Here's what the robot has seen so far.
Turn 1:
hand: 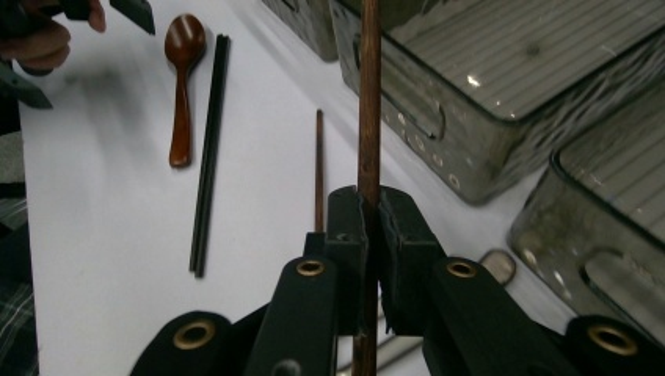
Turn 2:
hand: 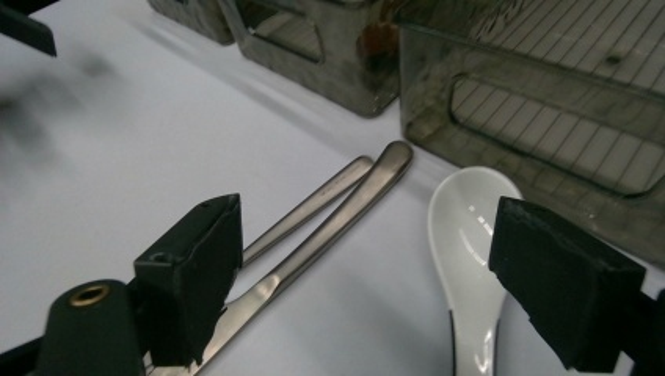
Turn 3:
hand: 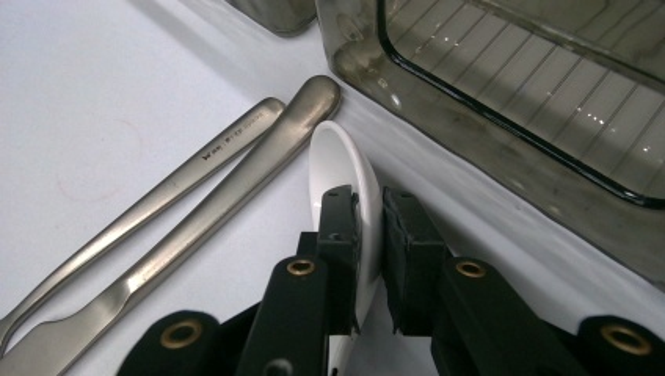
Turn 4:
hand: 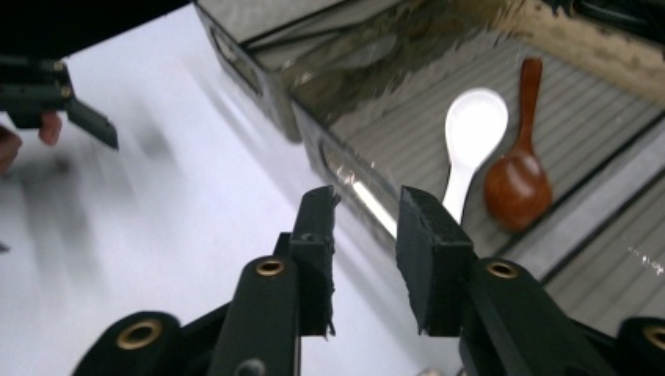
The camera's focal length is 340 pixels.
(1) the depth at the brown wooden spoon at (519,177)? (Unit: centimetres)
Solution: 21.6
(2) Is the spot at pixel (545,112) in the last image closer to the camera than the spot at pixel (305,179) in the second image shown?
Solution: No.
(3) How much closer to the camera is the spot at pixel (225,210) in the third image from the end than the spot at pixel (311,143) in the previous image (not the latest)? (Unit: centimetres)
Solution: 4.2
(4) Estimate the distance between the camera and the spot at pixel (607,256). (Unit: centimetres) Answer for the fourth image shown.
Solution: 20.3
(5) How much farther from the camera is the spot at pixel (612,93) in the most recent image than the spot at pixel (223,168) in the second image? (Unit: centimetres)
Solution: 5.1
